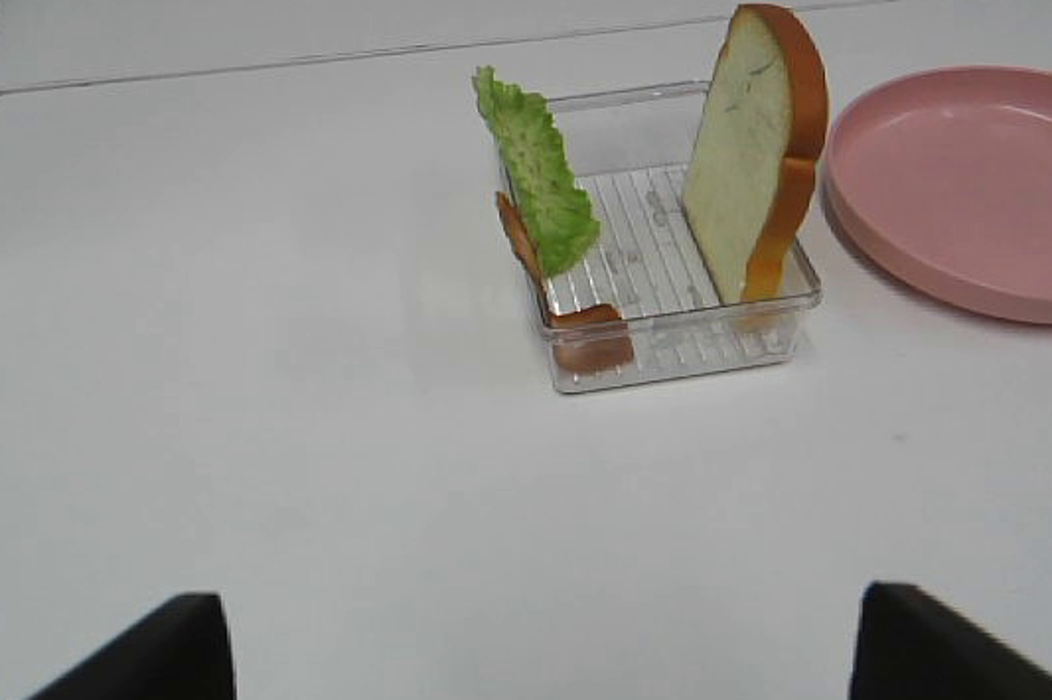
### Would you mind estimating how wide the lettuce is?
About 2.9 cm.

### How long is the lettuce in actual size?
About 10.0 cm.

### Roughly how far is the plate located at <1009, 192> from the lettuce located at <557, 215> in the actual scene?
About 27.1 cm.

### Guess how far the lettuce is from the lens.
About 50.3 cm.

